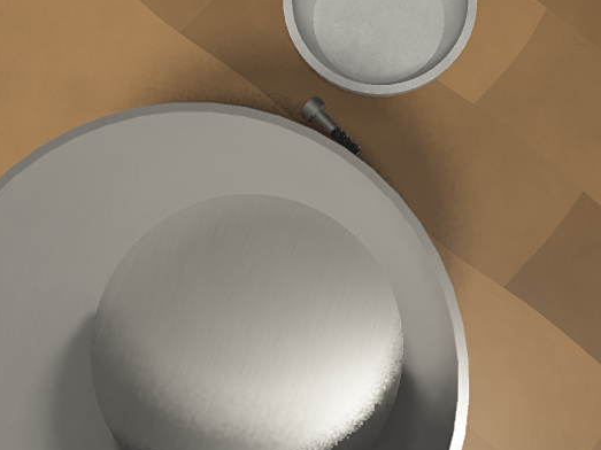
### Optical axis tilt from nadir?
8°

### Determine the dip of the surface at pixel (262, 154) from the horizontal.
85°

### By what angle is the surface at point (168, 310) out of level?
0°

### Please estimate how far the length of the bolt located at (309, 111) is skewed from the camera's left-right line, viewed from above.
46°

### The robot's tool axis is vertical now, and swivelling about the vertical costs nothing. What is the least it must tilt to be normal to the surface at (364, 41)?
0°

